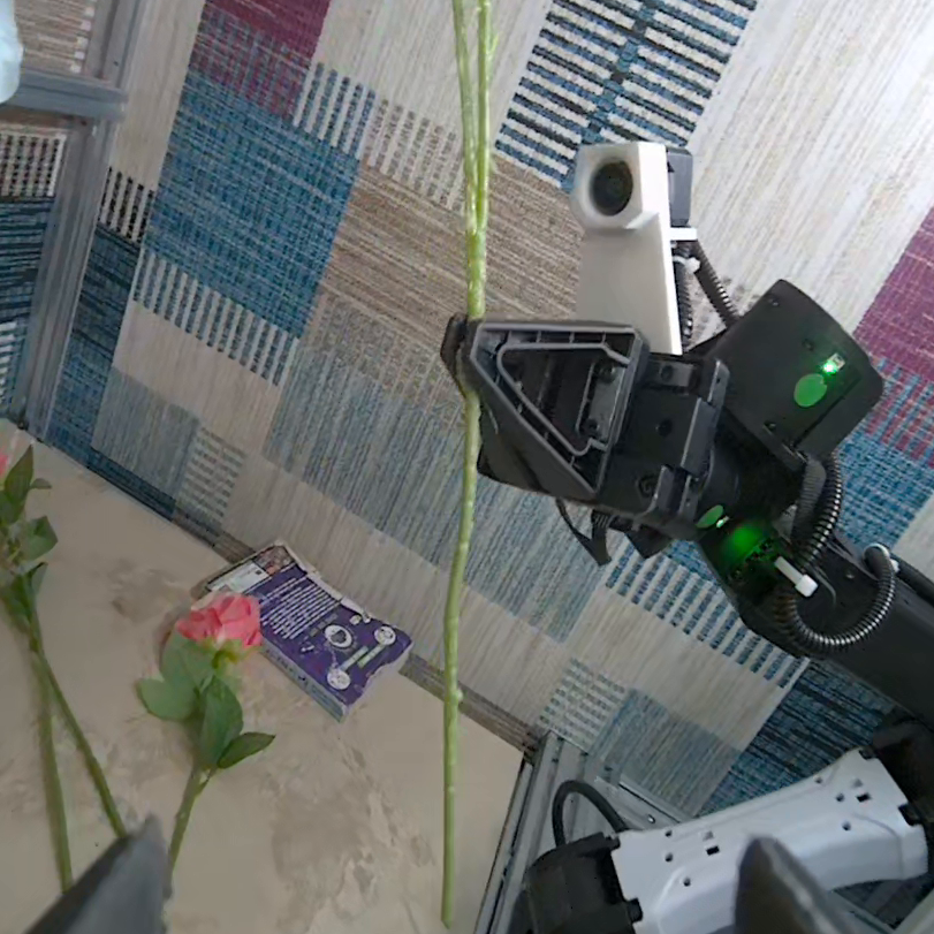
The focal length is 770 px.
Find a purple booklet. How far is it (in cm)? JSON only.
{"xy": [327, 633], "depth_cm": 81.5}
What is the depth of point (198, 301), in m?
0.870
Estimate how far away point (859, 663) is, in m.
0.423
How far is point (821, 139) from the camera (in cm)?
64.2
